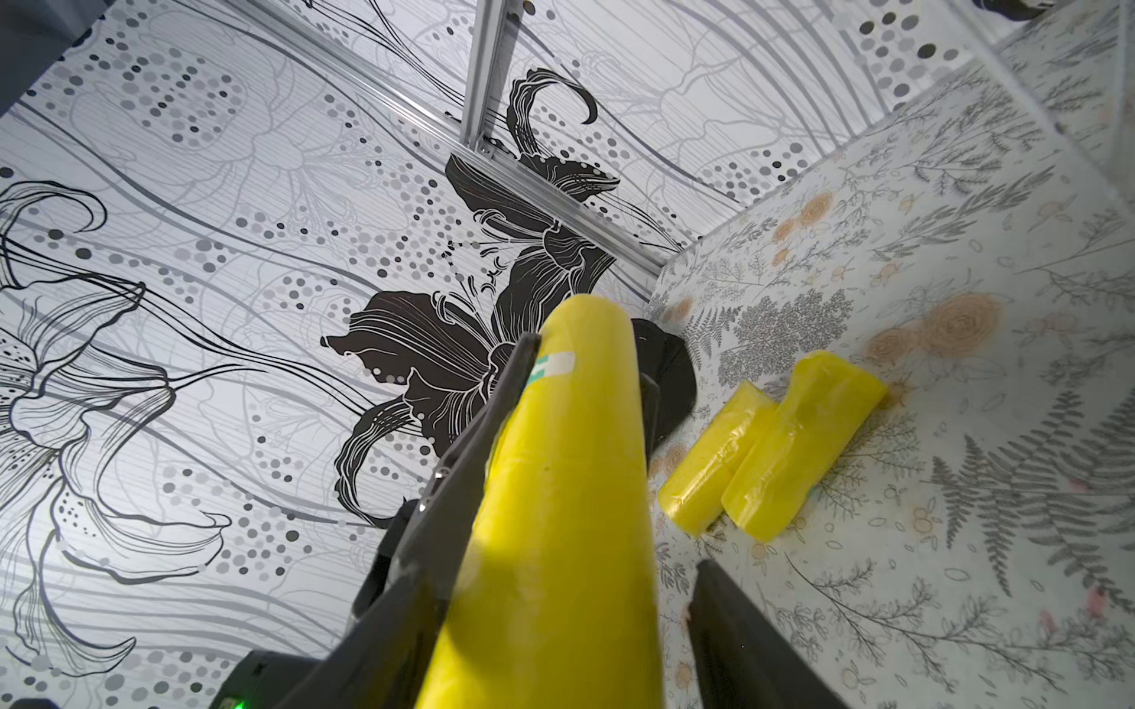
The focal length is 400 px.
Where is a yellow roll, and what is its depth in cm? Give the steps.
Location: (691, 491)
Opposite edges: (675, 522), (768, 396)
Apparent size = √((768 - 675)² + (522 - 396)²) = 157 px
Actual size ≈ 13.4 cm
Depth = focal length × actual size / apparent size = 400 × 13.4 / 157 = 34.1 cm
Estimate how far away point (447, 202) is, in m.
0.712
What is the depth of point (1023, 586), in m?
0.187
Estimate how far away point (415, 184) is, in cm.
69.7
